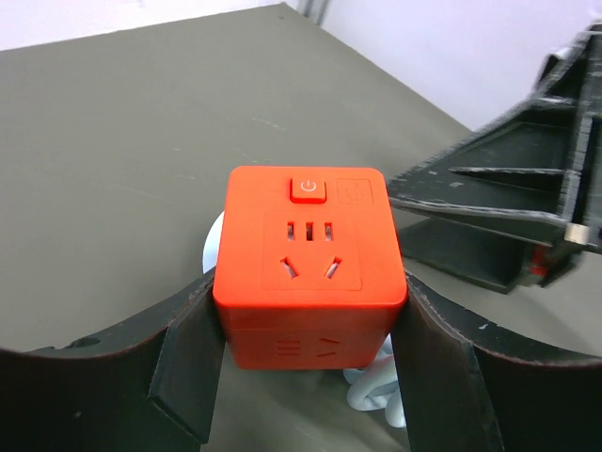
In the real world, how wide is the red cube socket, in m? 0.06 m.
What is the depth value of the red cube socket, in m? 0.11 m.
